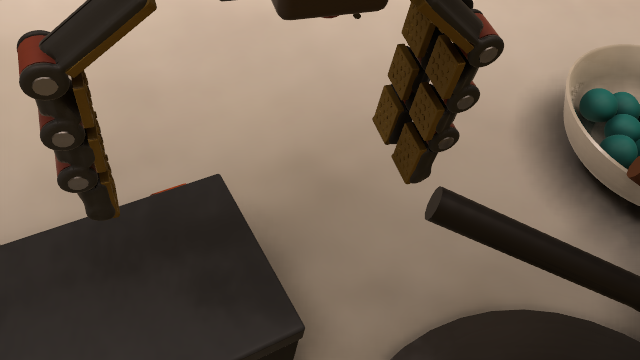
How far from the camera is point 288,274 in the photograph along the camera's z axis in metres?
0.412

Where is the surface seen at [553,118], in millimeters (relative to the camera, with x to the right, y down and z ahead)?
(211, -56, 547)

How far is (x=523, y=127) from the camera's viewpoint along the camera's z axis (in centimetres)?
53.4

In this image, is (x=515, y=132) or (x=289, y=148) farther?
(x=515, y=132)

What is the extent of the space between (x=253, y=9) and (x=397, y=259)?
0.961ft

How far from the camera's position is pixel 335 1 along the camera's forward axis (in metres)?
0.159

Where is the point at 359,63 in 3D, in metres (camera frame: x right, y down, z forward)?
(0.036, -0.107, 0.556)

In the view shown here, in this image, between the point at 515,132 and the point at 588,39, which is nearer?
the point at 515,132

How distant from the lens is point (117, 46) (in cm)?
52.6

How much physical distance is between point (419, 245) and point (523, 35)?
0.969 feet

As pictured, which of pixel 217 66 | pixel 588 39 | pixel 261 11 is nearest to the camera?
pixel 217 66

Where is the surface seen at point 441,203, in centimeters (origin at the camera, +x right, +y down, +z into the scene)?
(6.8, 1.3, 34.1)

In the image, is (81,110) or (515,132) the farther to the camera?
(515,132)

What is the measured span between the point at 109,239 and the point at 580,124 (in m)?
0.352

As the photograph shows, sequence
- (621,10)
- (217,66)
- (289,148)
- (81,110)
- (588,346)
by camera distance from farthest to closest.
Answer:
(621,10), (217,66), (289,148), (588,346), (81,110)

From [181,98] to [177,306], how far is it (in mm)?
227

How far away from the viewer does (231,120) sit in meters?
0.491

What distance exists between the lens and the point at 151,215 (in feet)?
1.152

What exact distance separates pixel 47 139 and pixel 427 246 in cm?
29.5

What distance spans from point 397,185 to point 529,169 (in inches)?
4.66

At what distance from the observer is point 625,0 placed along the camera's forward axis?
0.685 meters

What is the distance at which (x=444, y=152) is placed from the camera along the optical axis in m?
0.502

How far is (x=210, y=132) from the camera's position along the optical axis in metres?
0.480
